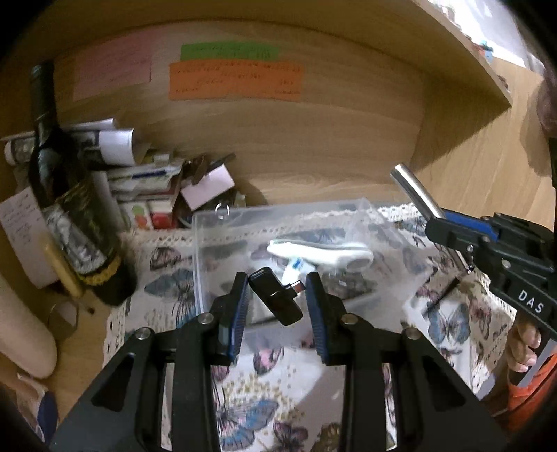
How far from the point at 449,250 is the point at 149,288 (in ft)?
1.778

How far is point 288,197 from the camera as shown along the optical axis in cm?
41.9

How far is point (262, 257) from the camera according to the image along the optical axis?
30.0cm

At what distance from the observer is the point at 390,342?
0.066 metres

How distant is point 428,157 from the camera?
15.31 inches

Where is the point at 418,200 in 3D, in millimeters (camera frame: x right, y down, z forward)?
(102, -18, 132)

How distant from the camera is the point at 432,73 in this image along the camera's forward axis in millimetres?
273

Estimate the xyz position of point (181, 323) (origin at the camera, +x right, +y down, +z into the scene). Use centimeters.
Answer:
(-10.8, 10.9, 20.1)

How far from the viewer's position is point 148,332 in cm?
6.5

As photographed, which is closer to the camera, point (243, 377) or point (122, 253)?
point (243, 377)

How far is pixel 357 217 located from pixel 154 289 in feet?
1.058

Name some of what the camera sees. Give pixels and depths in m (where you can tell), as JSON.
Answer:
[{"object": "shelf", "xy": [469, 51]}, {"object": "white gadget", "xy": [323, 251], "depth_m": 0.275}, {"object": "black USB adapter", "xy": [275, 299], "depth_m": 0.122}, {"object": "dark wine bottle", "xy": [66, 195]}, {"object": "clear plastic box", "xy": [209, 243]}]

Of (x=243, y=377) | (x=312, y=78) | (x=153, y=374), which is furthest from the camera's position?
(x=312, y=78)

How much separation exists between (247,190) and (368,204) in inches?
8.32

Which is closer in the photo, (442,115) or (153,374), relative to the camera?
(153,374)

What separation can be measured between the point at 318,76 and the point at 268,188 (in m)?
0.224

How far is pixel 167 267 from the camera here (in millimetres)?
249

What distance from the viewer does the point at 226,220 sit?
0.889 ft
